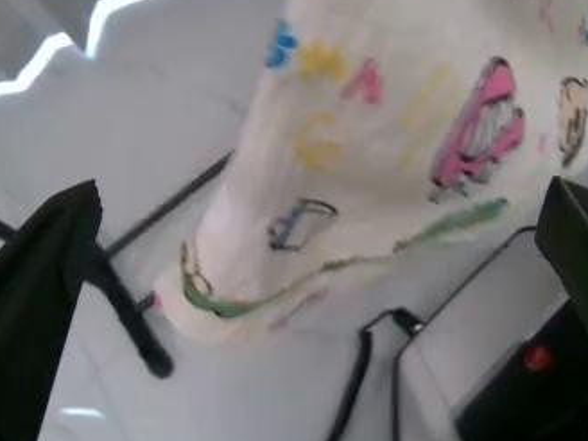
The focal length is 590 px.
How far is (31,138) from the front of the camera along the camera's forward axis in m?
1.290

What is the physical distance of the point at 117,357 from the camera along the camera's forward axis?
3.520 ft

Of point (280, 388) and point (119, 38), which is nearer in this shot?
point (280, 388)

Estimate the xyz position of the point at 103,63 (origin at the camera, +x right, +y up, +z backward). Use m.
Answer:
(-0.444, 0.364, -1.331)

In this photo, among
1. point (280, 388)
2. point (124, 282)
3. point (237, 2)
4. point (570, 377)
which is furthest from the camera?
point (237, 2)

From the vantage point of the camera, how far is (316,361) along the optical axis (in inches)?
39.54

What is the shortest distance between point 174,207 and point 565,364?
758 mm

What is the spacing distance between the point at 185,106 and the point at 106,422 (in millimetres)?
655

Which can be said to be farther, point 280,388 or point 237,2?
point 237,2

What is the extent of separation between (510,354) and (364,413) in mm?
323

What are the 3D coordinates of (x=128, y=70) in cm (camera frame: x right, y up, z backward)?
(-37.9, 34.1, -131.0)

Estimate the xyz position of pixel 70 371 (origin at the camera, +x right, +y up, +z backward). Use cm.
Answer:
(-41.7, -28.3, -107.2)

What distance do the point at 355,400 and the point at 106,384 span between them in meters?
0.455

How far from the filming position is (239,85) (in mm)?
1245

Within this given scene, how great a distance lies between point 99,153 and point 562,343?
3.165 feet

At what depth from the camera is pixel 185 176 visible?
3.900 ft

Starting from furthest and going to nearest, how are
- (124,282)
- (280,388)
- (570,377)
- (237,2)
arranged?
(237,2) > (124,282) > (280,388) > (570,377)

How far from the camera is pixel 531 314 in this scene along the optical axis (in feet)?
2.384

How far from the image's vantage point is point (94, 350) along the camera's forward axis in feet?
3.567

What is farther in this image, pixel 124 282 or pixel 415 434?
pixel 124 282

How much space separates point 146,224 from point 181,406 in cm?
36.4

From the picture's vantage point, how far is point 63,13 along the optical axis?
128.6 cm

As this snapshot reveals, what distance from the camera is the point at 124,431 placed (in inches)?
40.24
